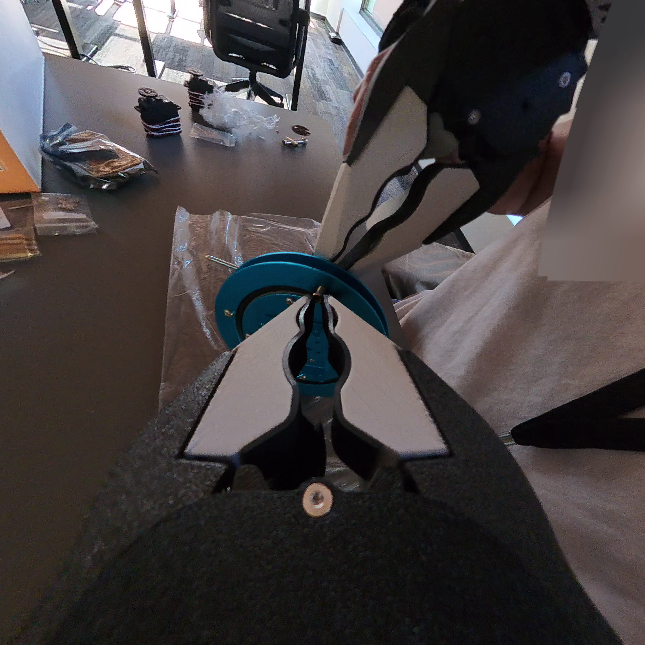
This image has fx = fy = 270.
Question: Which one is farther, camera-wise: the point at (110, 443) or the point at (261, 467)?
Answer: the point at (110, 443)

Question: Which is closer to the camera if you compare the point at (415, 310) and the point at (627, 347)?
Answer: the point at (627, 347)

Question: At what distance from the camera does the point at (453, 337) appear?
Answer: 25.2 centimeters

Question: The point at (632, 323) to the point at (110, 443), how far?
Answer: 32.0 centimeters

Question: What's the depth to the point at (8, 458)?
Answer: 16.2 centimeters

Question: How far from the camera would you say the point at (632, 323) is?
Answer: 14.9 centimeters

